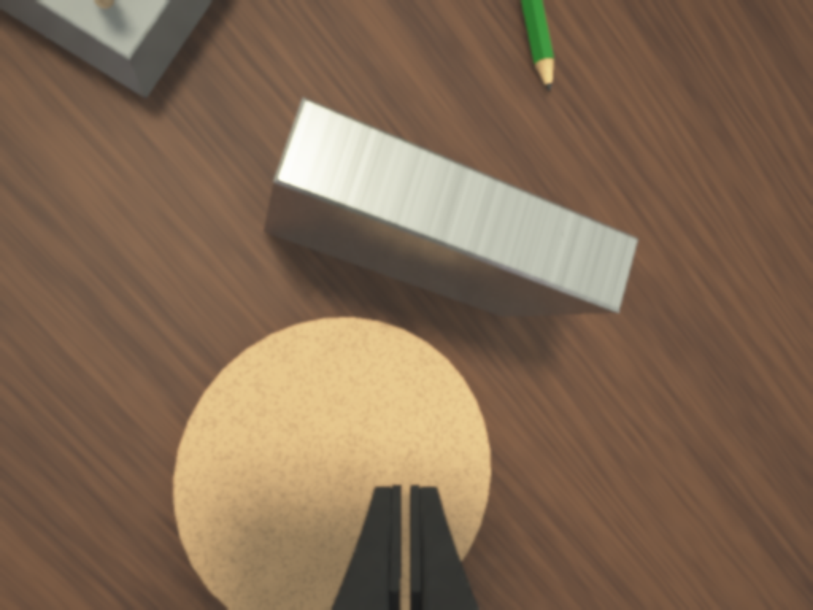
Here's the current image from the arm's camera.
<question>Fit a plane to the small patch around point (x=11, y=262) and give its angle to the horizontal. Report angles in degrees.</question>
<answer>about 0 deg</answer>
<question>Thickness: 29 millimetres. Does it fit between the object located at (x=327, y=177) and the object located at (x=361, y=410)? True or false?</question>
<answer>false</answer>
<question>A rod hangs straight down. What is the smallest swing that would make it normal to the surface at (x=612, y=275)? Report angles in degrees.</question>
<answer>about 0 deg</answer>
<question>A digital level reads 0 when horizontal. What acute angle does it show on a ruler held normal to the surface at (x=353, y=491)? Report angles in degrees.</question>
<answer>about 90 deg</answer>
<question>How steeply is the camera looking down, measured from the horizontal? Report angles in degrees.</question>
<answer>about 74 deg</answer>
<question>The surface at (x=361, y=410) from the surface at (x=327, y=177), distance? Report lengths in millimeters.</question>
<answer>about 81 millimetres</answer>
